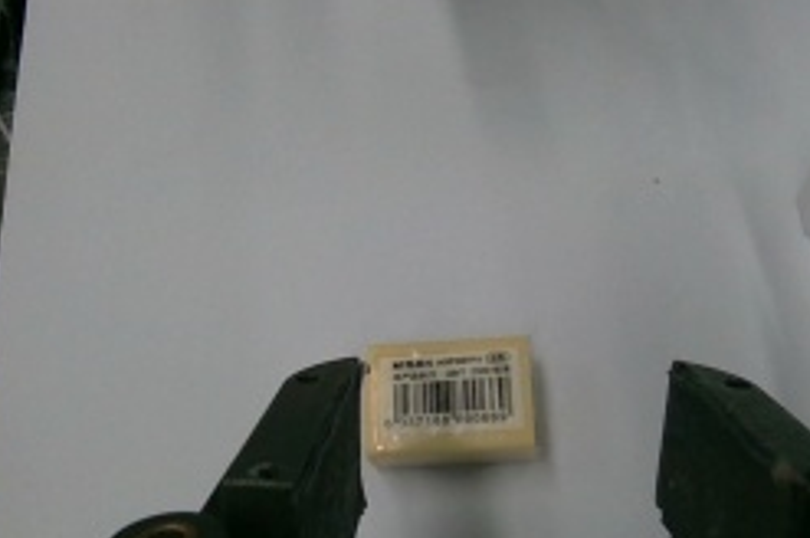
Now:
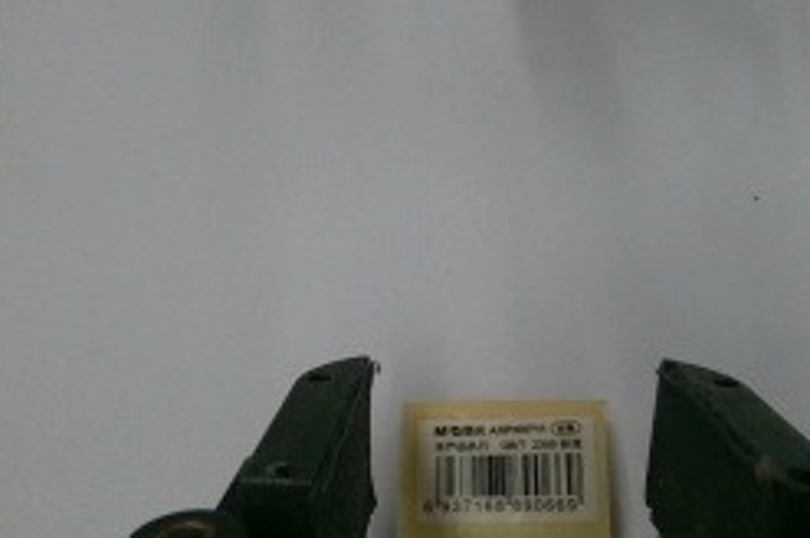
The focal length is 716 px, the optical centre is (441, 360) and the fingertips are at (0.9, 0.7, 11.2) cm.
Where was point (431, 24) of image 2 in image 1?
[387, 49]
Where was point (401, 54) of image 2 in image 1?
[363, 74]
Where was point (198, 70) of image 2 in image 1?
[196, 97]
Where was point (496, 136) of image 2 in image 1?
[442, 138]
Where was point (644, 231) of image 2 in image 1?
[565, 210]
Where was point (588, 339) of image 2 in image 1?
[520, 295]
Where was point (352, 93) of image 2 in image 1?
[324, 109]
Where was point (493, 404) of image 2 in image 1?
[439, 343]
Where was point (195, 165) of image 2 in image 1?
[195, 175]
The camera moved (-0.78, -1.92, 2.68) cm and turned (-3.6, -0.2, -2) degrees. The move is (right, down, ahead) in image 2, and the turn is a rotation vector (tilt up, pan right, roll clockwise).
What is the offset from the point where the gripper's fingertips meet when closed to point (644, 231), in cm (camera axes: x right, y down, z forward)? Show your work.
Same point in image 1: (565, 210)
Lens distortion: small
With the camera's turn undone = (565, 210) rotated by (3.6, 0.2, 2) degrees = (576, 167)
Shift in x = 576 - 644 = -68 px
Pixels from centre = 576 - 441 = 135 px
Depth = (focal length * move right - pixels from centre * move ahead) / shift = (716 * (-0.78) - 135 * 2.68) / (-68) = (-558.48 - 361.8) / (-68) = -920.28 / (-68) = 13.5 cm
Right of the camera = (x - centre x) * depth / focal length = (644 - 441) * 13.5 / 716 = 3.8 cm
Down from the camera = (y - centre y) * depth / focal length = (231 - 360) * 13.5 / 716 = -2.4 cm
Offset = (right, down, depth) - fingertips = (3.8, -2.4, 13.5) - (0.9, 0.7, 11.2) = (2.9, -3.1, 2.3) cm
Between the fingers? no
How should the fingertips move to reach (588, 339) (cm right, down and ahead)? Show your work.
Same point in image 1: (520, 295)
Lens distortion: small
With the camera's turn undone = (520, 295) rotated by (3.6, 0.2, 2) degrees = (526, 252)
Shift in y = 252 - 339 = -87 px
Pixels from centre = 252 - 360 = -108 px
Depth = (focal length * move down - pixels from centre * move ahead) / shift = (716 * (-1.92) - (-108) * 2.68) / (-87) = (-1374.72 - (-289.44)) / (-87) = -1085.28 / (-87) = 12.5 cm
Right of the camera = (x - centre x) * depth / focal length = (588 - 441) * 12.5 / 716 = 2.6 cm
Down from the camera = (y - centre y) * depth / focal length = (339 - 360) * 12.5 / 716 = -0.4 cm
Offset = (right, down, depth) - fingertips = (2.6, -0.4, 12.5) - (0.9, 0.7, 11.2) = (1.7, -1.1, 1.3) cm
Between the fingers? maybe
